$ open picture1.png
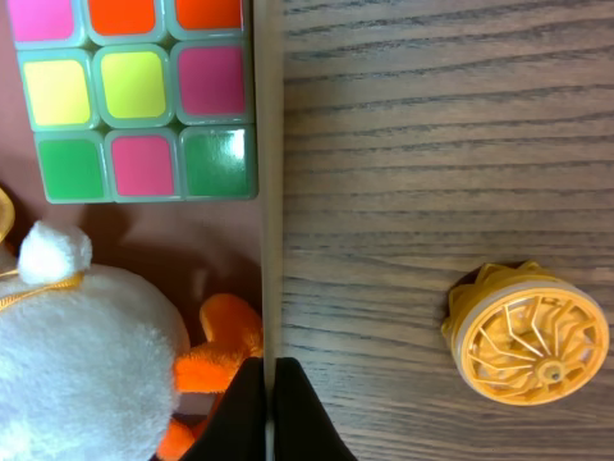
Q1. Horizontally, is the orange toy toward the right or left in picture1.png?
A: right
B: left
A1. B

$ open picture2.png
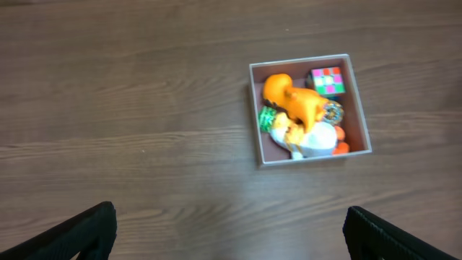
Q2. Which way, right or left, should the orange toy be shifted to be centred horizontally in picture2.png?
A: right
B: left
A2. B

